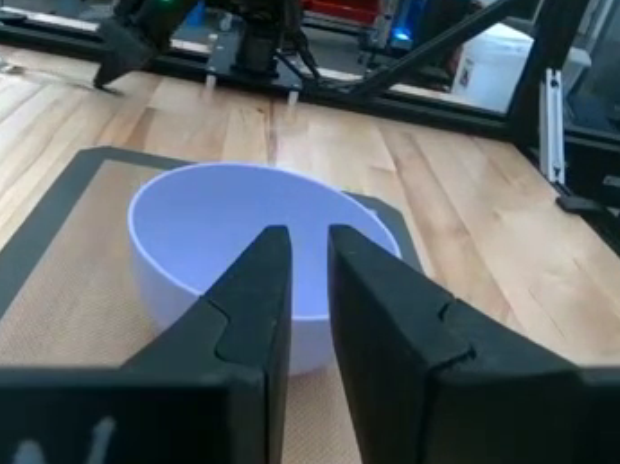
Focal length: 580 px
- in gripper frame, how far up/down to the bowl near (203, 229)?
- The gripper should go 11.5 centimetres down.
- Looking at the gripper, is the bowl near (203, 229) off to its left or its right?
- Confirmed: left.
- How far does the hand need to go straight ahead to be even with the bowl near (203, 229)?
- About 23.5 centimetres, forward only.
